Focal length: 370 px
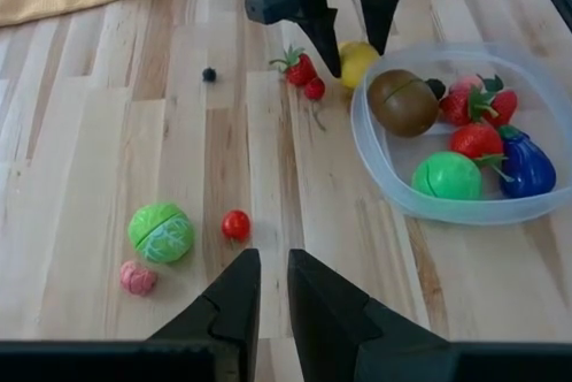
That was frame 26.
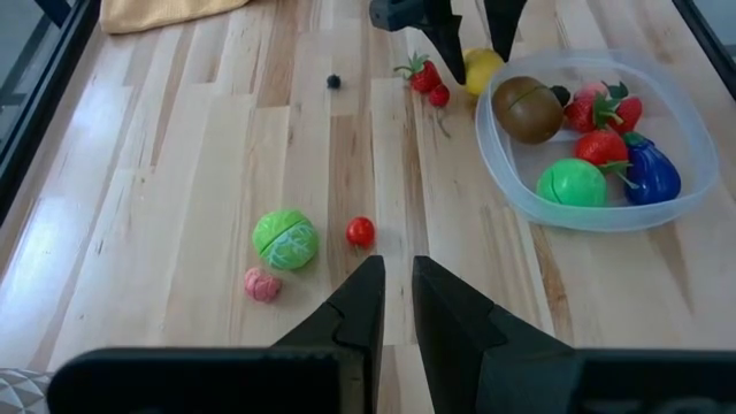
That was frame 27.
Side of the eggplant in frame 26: right.
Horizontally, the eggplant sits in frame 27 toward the right.
